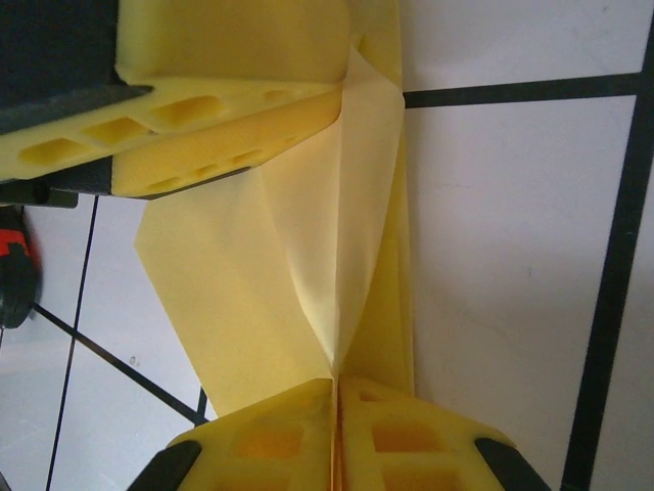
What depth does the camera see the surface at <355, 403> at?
0.075 m
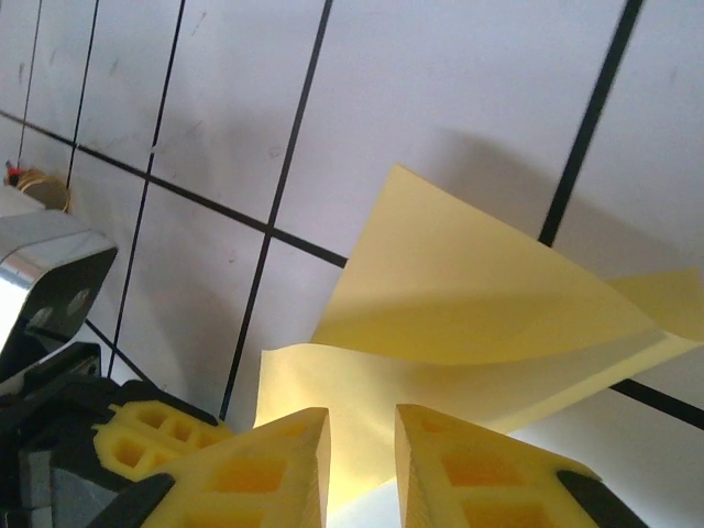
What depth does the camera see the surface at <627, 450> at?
0.101 m
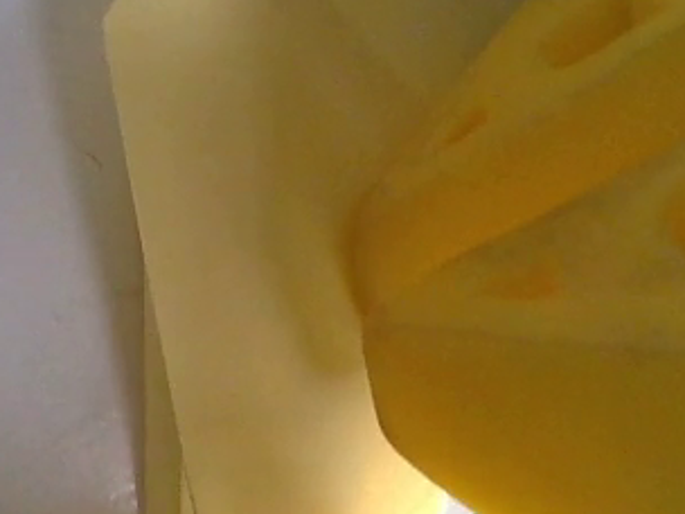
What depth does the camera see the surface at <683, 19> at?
0.074 m
